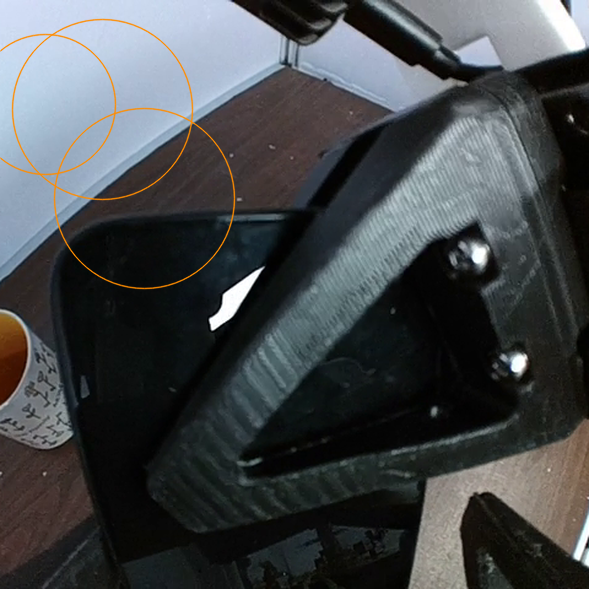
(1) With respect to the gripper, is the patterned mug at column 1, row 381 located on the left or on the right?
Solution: Left
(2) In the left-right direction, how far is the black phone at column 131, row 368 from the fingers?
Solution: Left: 2.9 cm
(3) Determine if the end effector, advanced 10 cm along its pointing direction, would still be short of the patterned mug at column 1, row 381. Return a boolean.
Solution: True
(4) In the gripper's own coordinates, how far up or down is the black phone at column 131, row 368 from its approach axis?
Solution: Up: 5.1 cm
